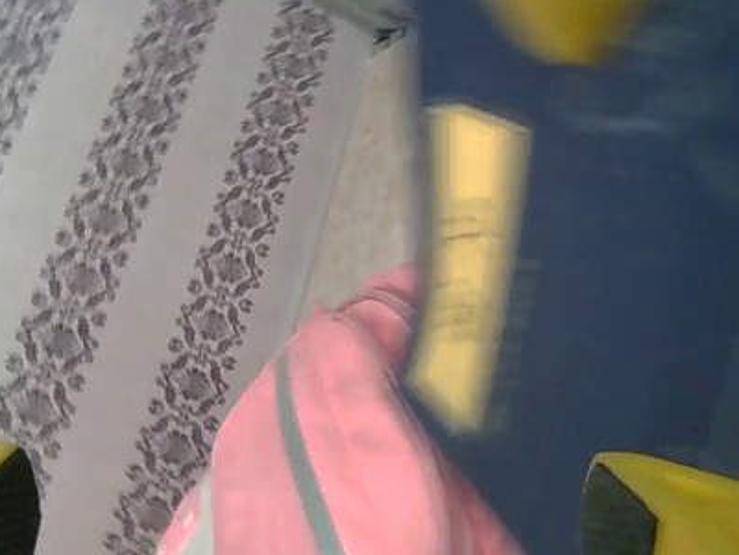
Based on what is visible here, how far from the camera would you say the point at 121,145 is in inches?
26.99

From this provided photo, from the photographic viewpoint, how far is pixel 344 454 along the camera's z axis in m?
0.355

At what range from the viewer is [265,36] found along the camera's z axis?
78.5 cm

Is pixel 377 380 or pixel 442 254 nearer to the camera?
pixel 442 254

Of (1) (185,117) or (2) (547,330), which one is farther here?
(1) (185,117)

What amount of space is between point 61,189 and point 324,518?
0.447 meters

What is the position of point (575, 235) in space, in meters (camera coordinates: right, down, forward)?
(0.045, -0.010, 0.165)

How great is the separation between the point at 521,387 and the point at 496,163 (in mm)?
56

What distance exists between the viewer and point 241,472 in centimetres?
42.9

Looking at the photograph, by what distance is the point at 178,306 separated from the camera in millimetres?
701

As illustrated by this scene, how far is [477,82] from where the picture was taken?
0.178 metres

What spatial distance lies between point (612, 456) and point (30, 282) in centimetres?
63.2

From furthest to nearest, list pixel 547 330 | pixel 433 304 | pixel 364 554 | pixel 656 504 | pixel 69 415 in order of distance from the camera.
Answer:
pixel 69 415, pixel 364 554, pixel 433 304, pixel 547 330, pixel 656 504

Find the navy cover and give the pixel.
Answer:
(647,180)

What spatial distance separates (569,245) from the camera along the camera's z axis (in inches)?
6.56

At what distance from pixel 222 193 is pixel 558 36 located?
0.629 metres

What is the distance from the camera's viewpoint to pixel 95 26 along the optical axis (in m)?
0.683

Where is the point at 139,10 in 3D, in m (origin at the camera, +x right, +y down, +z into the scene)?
(-0.237, -0.275, 0.709)
